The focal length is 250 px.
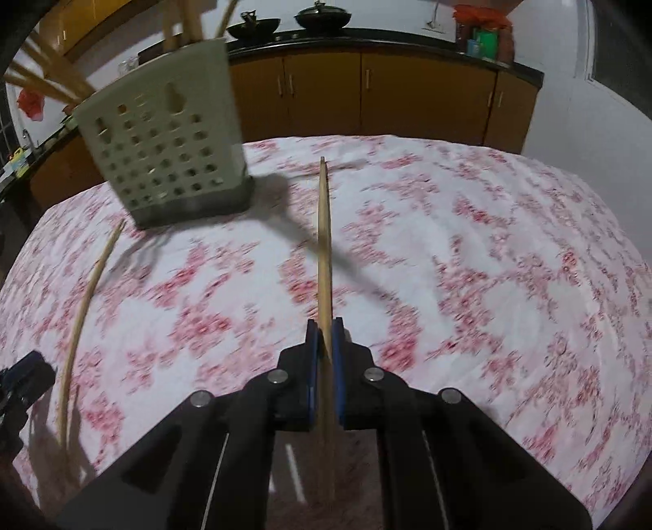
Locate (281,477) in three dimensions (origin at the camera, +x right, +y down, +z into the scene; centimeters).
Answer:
(-2.0, 9.8, 8.4)

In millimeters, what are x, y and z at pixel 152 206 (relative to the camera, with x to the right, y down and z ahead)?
(-157, -54, 185)

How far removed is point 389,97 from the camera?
1.062m

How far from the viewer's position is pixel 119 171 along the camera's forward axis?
5.84 inches

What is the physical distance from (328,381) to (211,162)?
0.548 ft

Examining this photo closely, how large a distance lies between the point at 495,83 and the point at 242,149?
1.563m

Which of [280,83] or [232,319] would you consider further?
[280,83]

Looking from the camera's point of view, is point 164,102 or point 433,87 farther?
point 433,87

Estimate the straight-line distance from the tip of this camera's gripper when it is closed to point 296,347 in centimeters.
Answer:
3.6

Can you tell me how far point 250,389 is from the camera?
7.0cm

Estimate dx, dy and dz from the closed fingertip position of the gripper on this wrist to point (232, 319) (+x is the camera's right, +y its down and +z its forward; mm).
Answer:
(-56, -5, 10)

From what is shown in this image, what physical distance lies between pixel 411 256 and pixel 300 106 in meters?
1.264

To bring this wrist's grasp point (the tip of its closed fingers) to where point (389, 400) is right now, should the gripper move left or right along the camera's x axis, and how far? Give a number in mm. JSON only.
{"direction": "right", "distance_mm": 19}

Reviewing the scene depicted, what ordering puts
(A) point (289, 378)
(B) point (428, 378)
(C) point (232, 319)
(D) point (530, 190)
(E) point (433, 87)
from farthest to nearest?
(E) point (433, 87), (D) point (530, 190), (C) point (232, 319), (B) point (428, 378), (A) point (289, 378)

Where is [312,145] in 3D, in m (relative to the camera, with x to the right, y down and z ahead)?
(-0.014, -0.144, 0.274)

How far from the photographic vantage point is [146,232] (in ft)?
0.645

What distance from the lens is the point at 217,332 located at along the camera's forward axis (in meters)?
0.133

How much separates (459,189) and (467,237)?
72 mm

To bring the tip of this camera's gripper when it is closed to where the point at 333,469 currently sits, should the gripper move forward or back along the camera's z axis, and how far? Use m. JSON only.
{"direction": "back", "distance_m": 0.044}

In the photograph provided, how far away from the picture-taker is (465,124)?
113.5 cm

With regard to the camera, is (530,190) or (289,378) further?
(530,190)

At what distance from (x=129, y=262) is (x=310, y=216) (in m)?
0.166

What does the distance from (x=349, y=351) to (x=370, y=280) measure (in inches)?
2.64

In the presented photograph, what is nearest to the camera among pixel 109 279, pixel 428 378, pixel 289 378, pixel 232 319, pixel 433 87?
pixel 289 378

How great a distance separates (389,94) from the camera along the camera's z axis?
3.438 feet

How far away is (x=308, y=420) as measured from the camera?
0.209 ft

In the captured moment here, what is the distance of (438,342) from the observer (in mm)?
124
